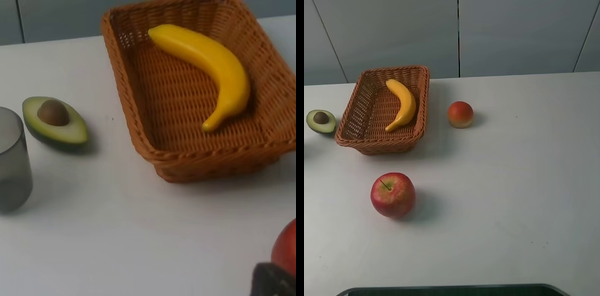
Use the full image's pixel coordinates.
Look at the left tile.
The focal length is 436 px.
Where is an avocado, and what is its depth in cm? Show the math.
Pixel: (55, 122)
Edges: (23, 109), (88, 137)
Apparent size = sqrt((88 - 23)**2 + (137 - 109)**2) = 71 px
Physical size ~ 8.4 cm
Depth = focal length * physical size / apparent size = 436 * 8.4 / 71 = 51.6 cm
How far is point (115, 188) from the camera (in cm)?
48.9
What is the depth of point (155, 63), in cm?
61.0
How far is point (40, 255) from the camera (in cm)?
43.7
